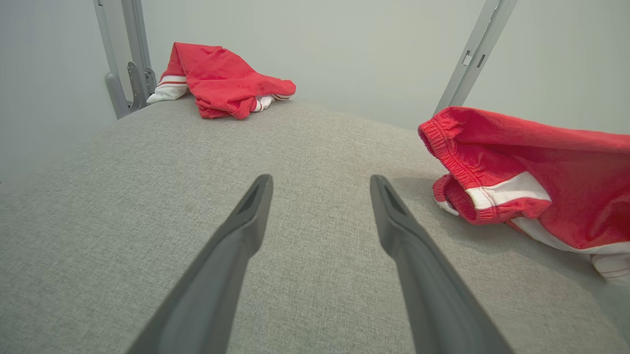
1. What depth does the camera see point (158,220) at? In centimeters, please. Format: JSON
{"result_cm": 21.2}
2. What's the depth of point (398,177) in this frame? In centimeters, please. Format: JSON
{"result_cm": 31.1}
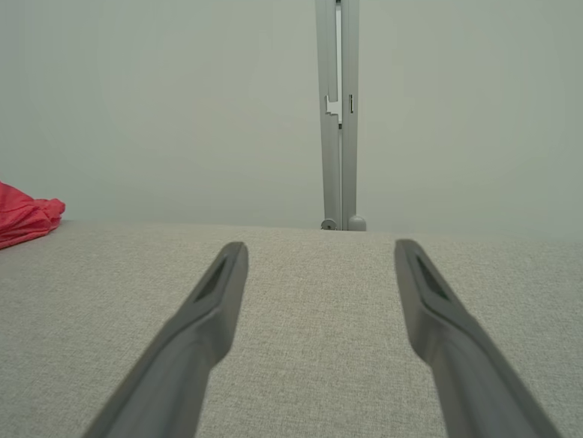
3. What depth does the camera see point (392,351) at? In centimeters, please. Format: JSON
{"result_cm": 28.1}
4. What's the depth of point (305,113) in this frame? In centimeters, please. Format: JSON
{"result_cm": 76.3}
